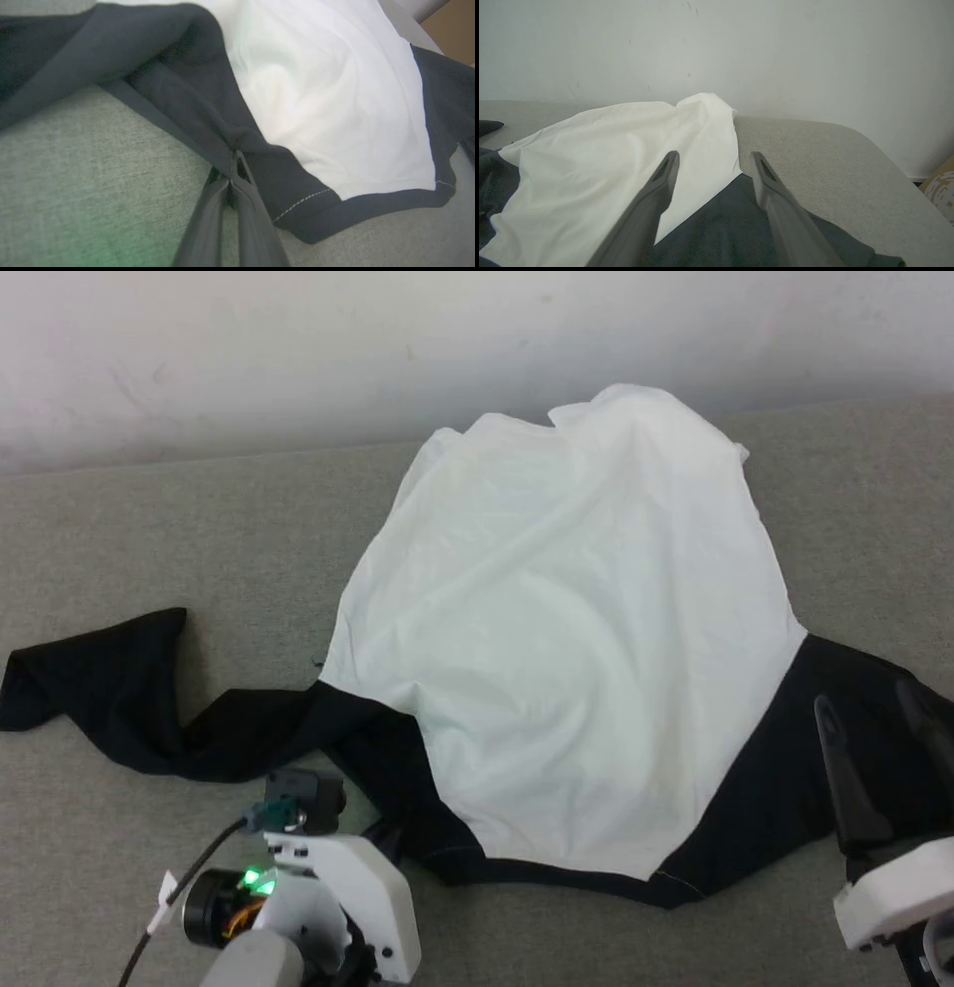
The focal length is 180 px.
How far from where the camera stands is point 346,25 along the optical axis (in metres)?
0.182

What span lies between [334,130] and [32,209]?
15.8cm

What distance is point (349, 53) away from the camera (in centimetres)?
16.1

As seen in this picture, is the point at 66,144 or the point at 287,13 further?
the point at 287,13

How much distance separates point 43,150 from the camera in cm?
7.2

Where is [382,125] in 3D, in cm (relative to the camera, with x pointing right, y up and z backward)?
(12.2, 0.4, -14.6)

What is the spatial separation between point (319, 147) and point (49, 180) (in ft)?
0.444

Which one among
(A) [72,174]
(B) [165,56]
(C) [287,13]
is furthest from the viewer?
(C) [287,13]

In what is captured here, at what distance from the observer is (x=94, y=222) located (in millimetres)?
70

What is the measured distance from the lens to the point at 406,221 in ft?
0.411

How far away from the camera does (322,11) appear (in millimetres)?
181

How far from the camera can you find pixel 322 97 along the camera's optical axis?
0.129 m

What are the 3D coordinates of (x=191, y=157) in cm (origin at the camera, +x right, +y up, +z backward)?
(-2.2, -1.4, -9.2)

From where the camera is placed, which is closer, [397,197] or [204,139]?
[204,139]

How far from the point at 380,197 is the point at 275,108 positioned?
0.096m

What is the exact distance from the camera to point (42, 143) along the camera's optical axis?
2.86 inches

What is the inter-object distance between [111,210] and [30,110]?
55mm

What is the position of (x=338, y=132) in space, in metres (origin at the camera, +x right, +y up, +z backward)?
(0.071, -0.002, -0.124)

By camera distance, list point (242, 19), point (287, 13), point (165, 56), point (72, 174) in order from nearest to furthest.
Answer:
point (72, 174), point (165, 56), point (242, 19), point (287, 13)

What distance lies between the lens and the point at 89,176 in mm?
74

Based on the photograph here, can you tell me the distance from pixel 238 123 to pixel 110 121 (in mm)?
63

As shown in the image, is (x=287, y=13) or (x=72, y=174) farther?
(x=287, y=13)

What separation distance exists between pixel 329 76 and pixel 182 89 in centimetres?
11.1
